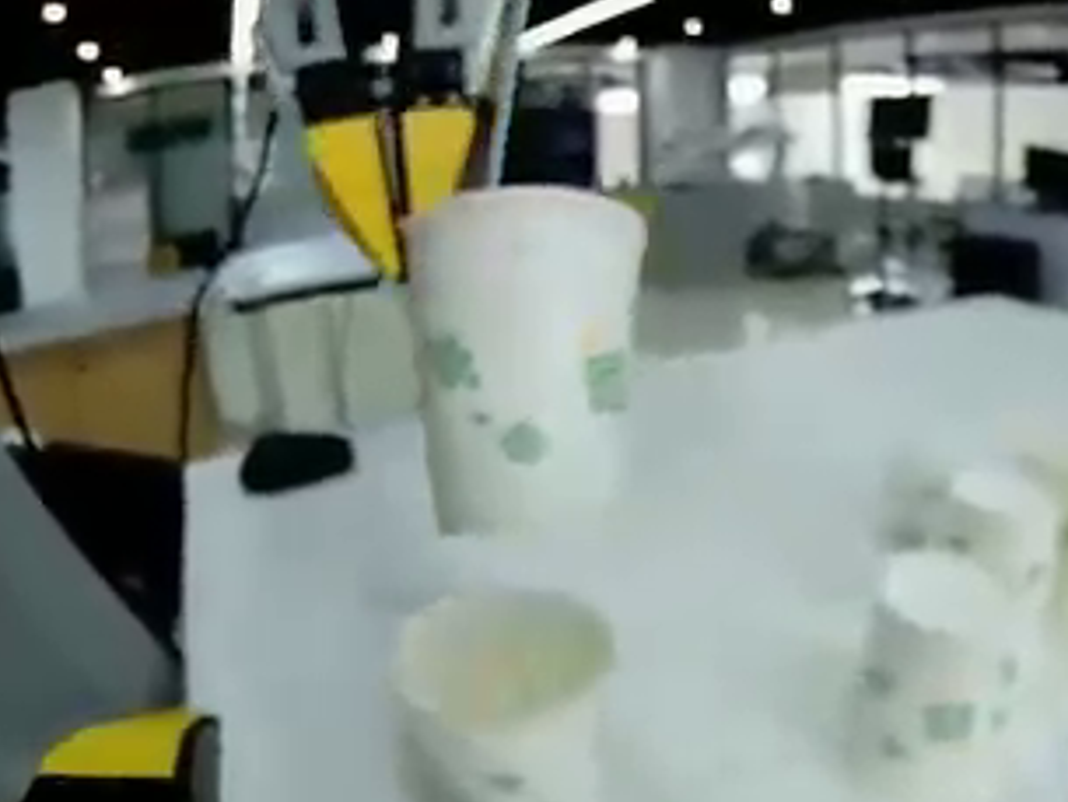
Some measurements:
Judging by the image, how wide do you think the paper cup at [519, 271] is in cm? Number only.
5.4
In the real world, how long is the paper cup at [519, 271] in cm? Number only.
8.3
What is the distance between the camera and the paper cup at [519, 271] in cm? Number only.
17.7
